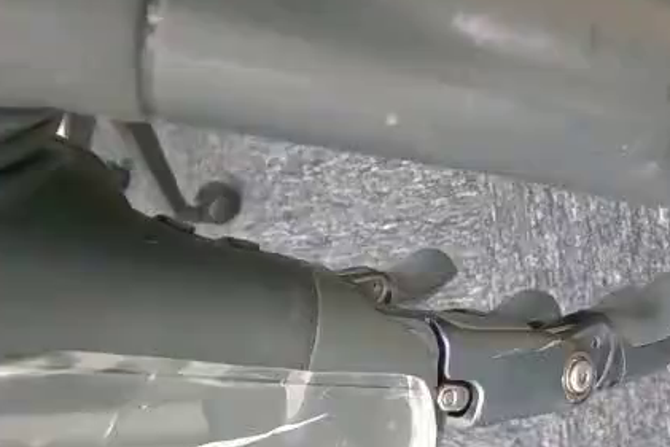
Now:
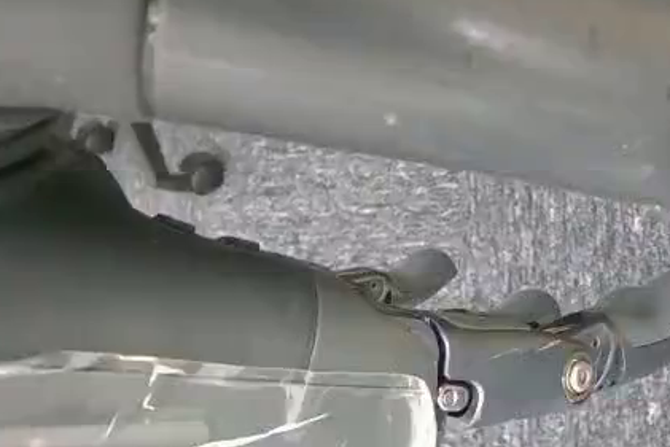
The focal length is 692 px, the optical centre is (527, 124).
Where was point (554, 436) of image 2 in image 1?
[594, 440]
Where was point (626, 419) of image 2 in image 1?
[667, 416]
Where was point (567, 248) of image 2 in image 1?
[593, 247]
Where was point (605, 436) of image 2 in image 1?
[647, 436]
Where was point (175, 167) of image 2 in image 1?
[192, 200]
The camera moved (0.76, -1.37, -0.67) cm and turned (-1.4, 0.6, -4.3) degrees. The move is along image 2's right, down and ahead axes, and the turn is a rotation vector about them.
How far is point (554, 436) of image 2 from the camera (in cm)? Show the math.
Same point in image 1: (594, 440)
Lens distortion: small
With the camera's turn undone = (594, 440) rotated by (1.4, -0.6, 4.3) degrees = (563, 423)
Shift in y = 423 - 436 = -13 px
Pixels from centre = 423 - 124 = 299 px
Depth = (focal length * move down - pixels from centre * move ahead) / shift = (692 * (-1.37) - 299 * (-0.67)) / (-13) = (-948.04 - (-200.33)) / (-13) = -747.71 / (-13) = 57.5 cm
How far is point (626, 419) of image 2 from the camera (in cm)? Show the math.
Same point in image 1: (667, 416)
Lens distortion: small
With the camera's turn undone = (667, 416) rotated by (1.4, -0.6, 4.3) degrees = (637, 405)
Shift in y = 405 - 419 = -14 px
Pixels from centre = 405 - 124 = 281 px
Depth = (focal length * move down - pixels from centre * move ahead) / shift = (692 * (-1.37) - 281 * (-0.67)) / (-14) = (-948.04 - (-188.27)) / (-14) = -759.77 / (-14) = 54.3 cm
